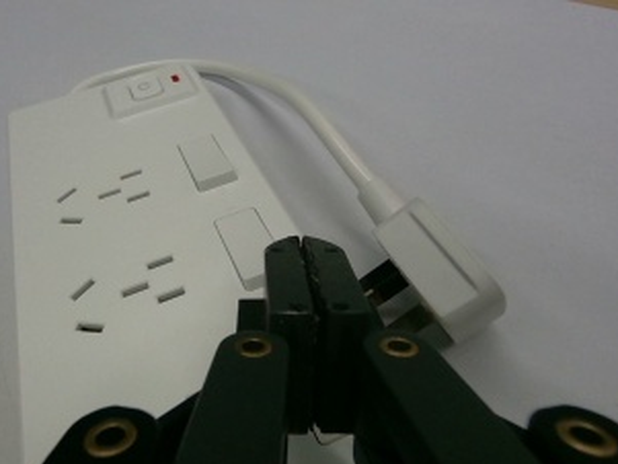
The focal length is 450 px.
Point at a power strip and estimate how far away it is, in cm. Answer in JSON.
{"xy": [148, 214], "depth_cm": 14.4}
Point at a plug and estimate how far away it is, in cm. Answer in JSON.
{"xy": [460, 292], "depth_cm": 10.7}
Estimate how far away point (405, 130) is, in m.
0.20
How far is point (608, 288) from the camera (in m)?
0.14
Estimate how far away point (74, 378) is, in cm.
10.9
